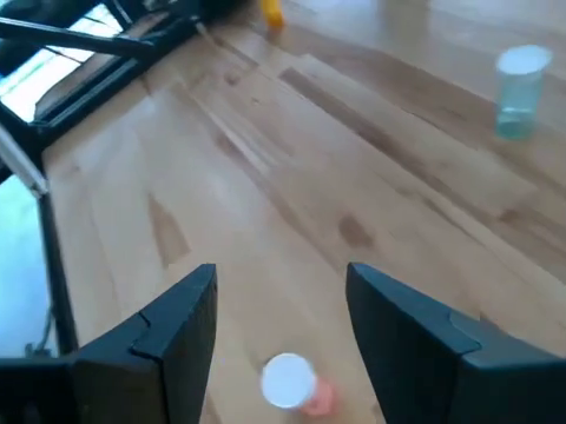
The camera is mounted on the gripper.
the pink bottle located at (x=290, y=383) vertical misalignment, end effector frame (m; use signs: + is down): 0.095
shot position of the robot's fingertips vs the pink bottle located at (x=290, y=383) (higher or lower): higher
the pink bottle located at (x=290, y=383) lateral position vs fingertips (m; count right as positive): 0.010
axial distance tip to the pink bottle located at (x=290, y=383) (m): 0.056
